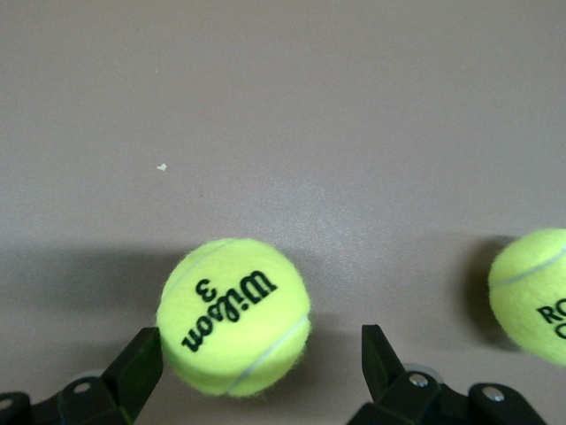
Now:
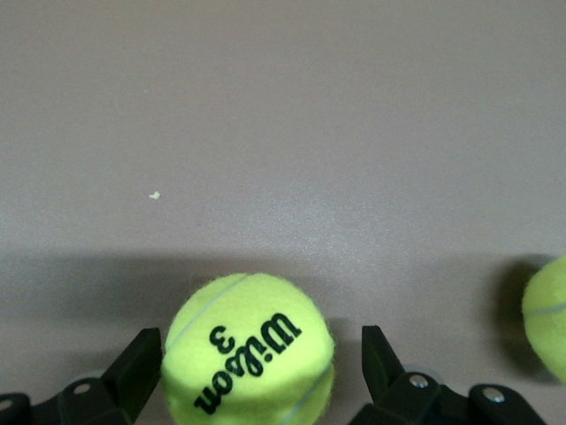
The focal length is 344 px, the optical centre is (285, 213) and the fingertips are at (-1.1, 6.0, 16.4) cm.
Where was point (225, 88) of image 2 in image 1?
[230, 72]
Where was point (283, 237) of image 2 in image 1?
[278, 210]
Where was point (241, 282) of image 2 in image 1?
[228, 245]
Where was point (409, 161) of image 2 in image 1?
[395, 147]
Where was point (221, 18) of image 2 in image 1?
[227, 6]
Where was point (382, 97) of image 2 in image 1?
[373, 88]
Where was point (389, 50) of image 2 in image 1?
[382, 45]
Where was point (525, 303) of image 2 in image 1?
[491, 276]
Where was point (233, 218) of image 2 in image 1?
[232, 192]
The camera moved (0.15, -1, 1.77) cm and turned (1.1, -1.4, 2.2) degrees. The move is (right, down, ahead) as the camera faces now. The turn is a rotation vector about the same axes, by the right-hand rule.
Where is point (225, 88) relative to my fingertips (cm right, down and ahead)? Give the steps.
Same point in image 1: (230, 72)
Lens distortion: small
Corrected for the turn = (230, 72) rotated by (-1.1, 1.4, -2.2) degrees = (234, 82)
Parallax in x = 234 - 225 = 9 px, too small to triangulate
Depth by eye ≈ 18.4 cm
Right of the camera = (x - centre x) · depth / focal length = (225 - 285) · 18.4 / 344 = -3.2 cm
Down from the camera = (y - centre y) · depth / focal length = (88 - 213) · 18.4 / 344 = -6.7 cm
From the fingertips = (right, down, depth) - fingertips = (-3.2, -6.7, 18.4) - (-1.1, 6.0, 16.4) = (-2.1, -12.7, 2.0) cm
Would closing now pinch that exact spot? no
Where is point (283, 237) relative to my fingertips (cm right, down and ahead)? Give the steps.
Same point in image 1: (278, 210)
Lens distortion: small
Corrected for the turn = (278, 210) rotated by (-1.1, 1.4, -2.2) degrees = (286, 217)
Parallax in y = 217 - 237 = -20 px
Pixels from centre = 217 - 213 = 4 px
Depth = (focal length · move down - pixels from centre · move ahead) / parallax = (344 · (-1) - 4 · 1.77) / (-20) = (-344 - 7.08) / (-20) = -351.08 / (-20) = 17.6 cm
Right of the camera = (x - centre x) · depth / focal length = (283 - 285) · 17.6 / 344 = -0.1 cm
Down from the camera = (y - centre y) · depth / focal length = (237 - 213) · 17.6 / 344 = 1.2 cm
From the fingertips = (right, down, depth) - fingertips = (-0.1, 1.2, 17.6) - (-1.1, 6.0, 16.4) = (1.0, -4.8, 1.2) cm
Would closing now pinch that exact spot? no
